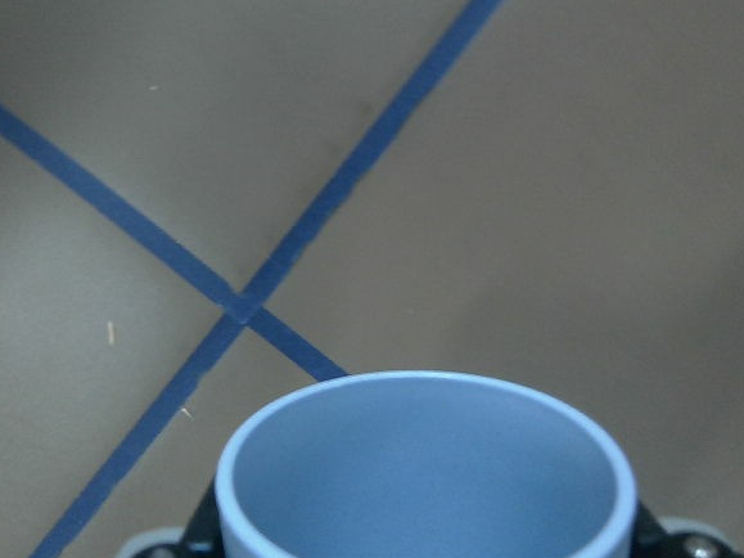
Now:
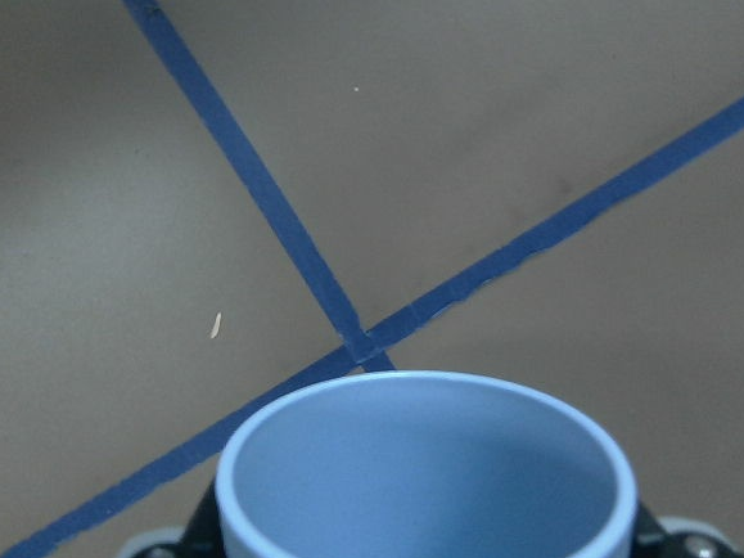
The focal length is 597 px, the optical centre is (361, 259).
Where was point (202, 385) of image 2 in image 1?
[118, 387]
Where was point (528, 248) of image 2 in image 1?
[354, 172]
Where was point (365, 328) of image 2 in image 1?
[238, 291]
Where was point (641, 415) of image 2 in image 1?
[510, 284]
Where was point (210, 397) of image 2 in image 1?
[128, 396]
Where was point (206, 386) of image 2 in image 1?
[121, 387]
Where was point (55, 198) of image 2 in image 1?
out of view
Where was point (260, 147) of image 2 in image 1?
[91, 168]
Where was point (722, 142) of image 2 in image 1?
[494, 15]
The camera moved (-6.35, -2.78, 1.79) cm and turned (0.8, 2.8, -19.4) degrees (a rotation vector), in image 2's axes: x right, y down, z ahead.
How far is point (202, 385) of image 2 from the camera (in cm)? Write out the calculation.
Match in image 1: (118, 387)
Lens distortion: small
With the camera's turn undone = (118, 387) rotated by (-0.8, -2.8, 19.4) degrees = (52, 303)
Disparity in x = 52 − 202 = -150 px
Pixels from centre = 52 − 361 = -309 px
Depth = (focal length × move right − pixels from centre × move ahead) ÷ disparity = (597 × (-6.35) − (-309) × 1.79) ÷ (-150) = (-3790.95 − (-553.11)) ÷ (-150) = -3237.84 ÷ (-150) = 21.6 cm
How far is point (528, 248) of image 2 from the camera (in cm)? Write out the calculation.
Match in image 1: (354, 172)
Lens distortion: small
With the camera's turn undone = (354, 172) rotated by (-0.8, -2.8, 19.4) degrees = (353, 178)
Disparity in x = 353 − 528 = -175 px
Pixels from centre = 353 − 361 = -8 px
Depth = (focal length × move right − pixels from centre × move ahead) ÷ disparity = (597 × (-6.35) − (-8) × 1.79) ÷ (-175) = (-3790.95 − (-14.32)) ÷ (-175) = -3776.63 ÷ (-175) = 21.6 cm
